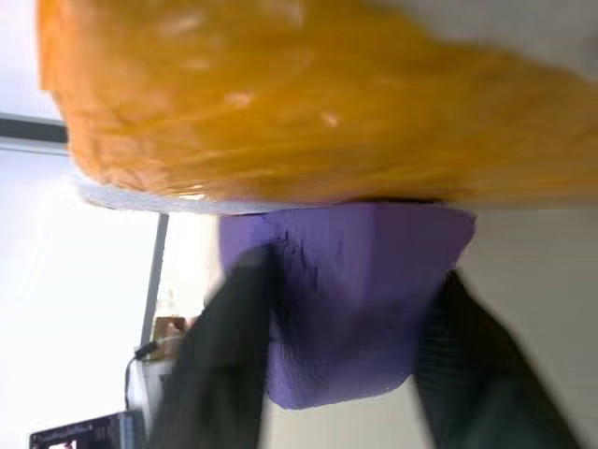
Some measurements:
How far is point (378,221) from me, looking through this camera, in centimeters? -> It's about 6.0 cm away.
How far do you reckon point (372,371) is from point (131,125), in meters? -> I get 0.066 m.
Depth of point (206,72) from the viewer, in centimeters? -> Somewhere near 4.2 cm.
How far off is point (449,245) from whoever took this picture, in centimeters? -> Its depth is about 6.6 cm.
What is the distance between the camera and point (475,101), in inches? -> I'd say 1.8 in.
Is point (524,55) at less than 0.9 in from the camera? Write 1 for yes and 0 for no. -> 0
